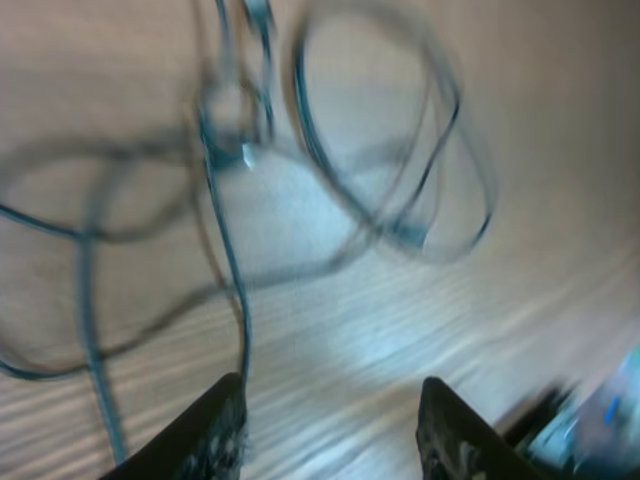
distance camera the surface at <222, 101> roughly 24.6 cm
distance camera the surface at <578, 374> roughly 55.9 cm
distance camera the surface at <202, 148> roughly 24.0 cm
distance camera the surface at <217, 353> roughly 25.0 cm
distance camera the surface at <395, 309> roughly 33.8 cm
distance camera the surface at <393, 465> roughly 34.4 cm
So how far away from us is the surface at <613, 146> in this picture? roughly 60.0 cm
